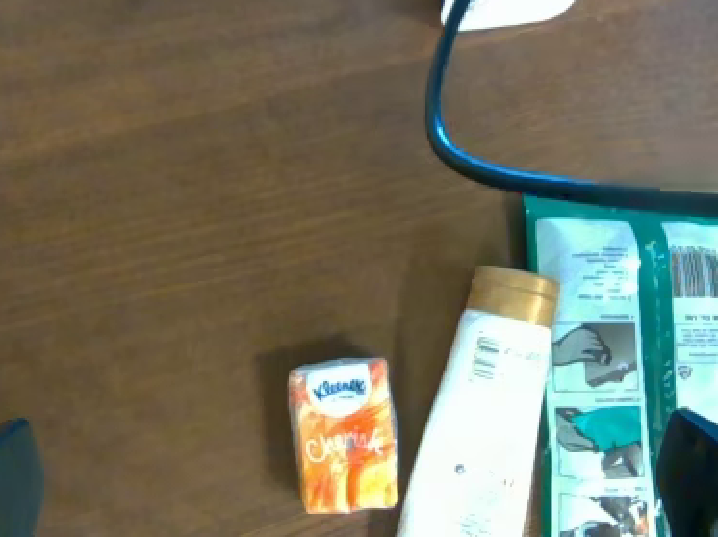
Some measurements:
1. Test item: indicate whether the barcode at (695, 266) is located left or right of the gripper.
right
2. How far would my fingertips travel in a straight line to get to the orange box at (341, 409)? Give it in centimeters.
24.9 centimetres
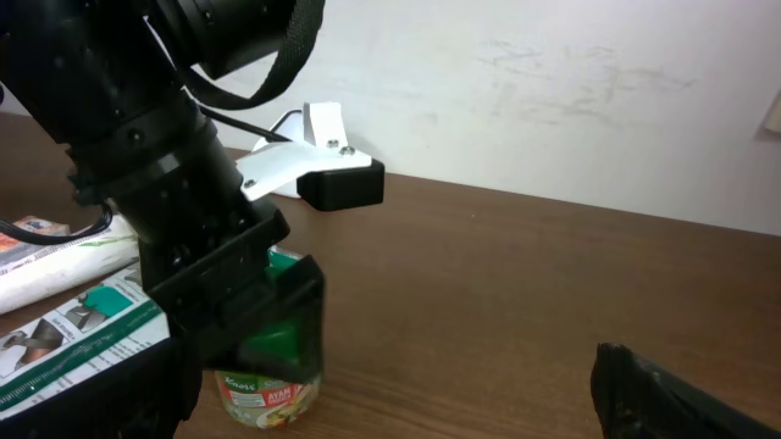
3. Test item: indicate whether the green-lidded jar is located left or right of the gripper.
left
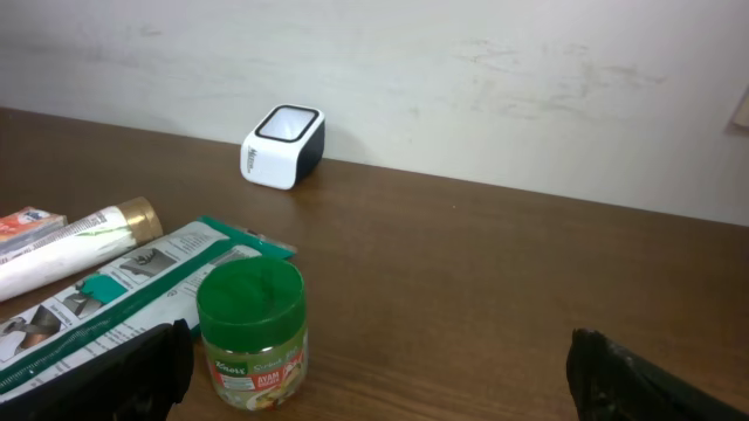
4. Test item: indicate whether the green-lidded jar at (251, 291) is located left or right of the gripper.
left
